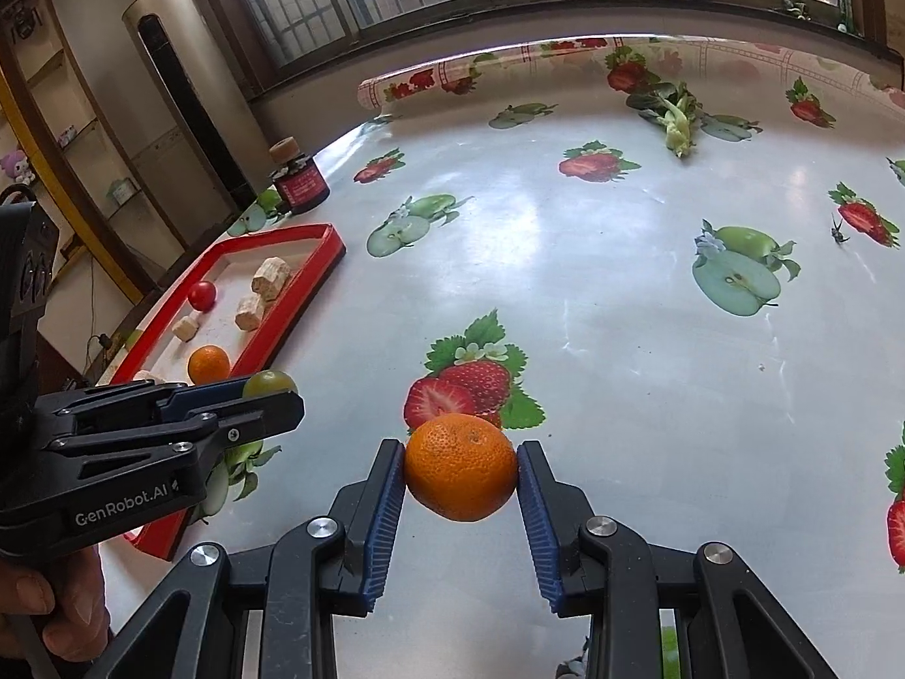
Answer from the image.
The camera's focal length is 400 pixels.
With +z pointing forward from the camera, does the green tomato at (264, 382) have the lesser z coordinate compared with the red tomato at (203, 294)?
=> yes
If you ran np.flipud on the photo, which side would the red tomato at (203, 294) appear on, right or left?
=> left
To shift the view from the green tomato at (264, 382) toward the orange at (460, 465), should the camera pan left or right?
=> right
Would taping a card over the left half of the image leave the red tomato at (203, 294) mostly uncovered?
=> no
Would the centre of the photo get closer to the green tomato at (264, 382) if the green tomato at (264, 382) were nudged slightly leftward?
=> no
